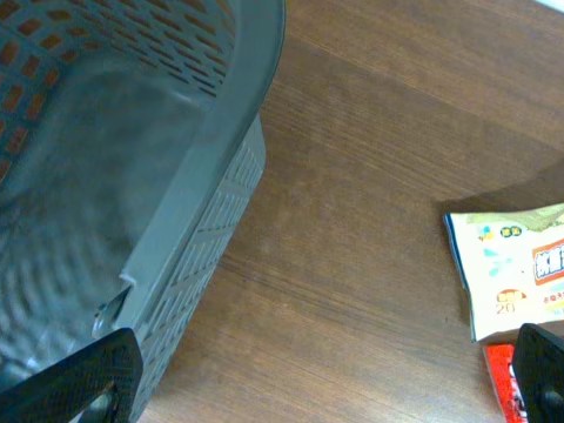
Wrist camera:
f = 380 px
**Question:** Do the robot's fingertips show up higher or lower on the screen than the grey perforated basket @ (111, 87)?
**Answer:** lower

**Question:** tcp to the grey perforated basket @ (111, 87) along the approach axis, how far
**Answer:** approximately 35.0 cm

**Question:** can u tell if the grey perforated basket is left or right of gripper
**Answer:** left

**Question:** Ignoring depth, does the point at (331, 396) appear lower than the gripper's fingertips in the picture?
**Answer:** yes

